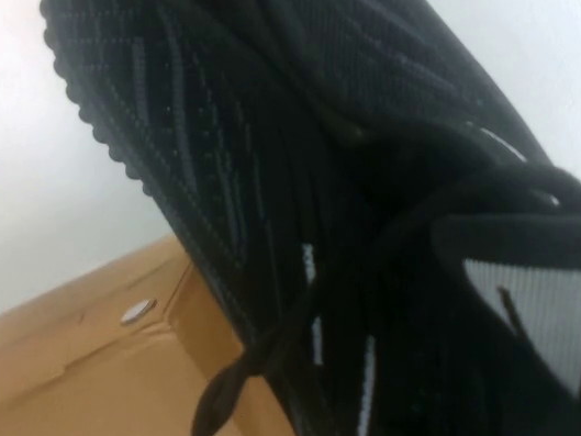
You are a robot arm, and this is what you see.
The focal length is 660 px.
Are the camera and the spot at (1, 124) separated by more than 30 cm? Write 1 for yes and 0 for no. 1
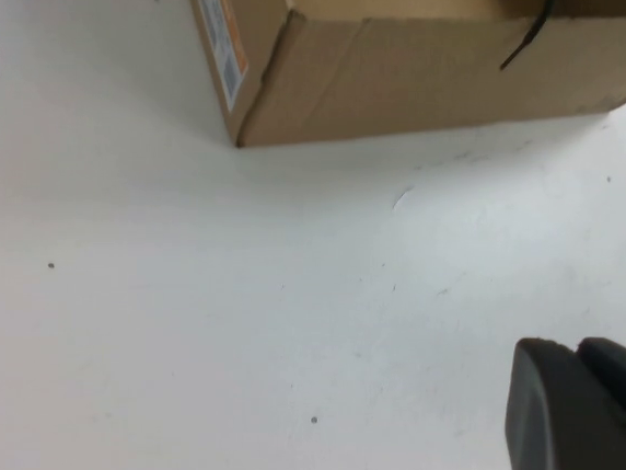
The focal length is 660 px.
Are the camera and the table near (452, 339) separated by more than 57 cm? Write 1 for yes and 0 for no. 0
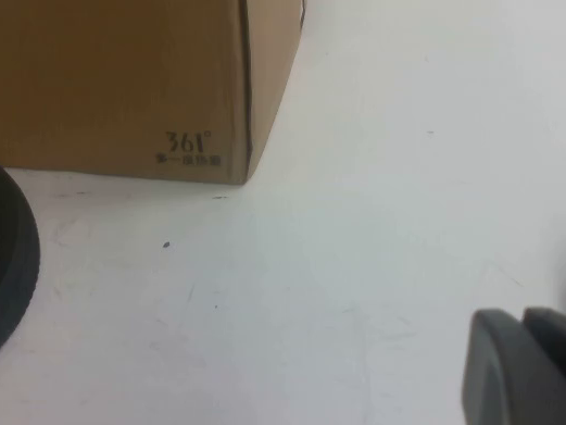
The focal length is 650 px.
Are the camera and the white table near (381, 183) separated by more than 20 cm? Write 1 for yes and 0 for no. 1
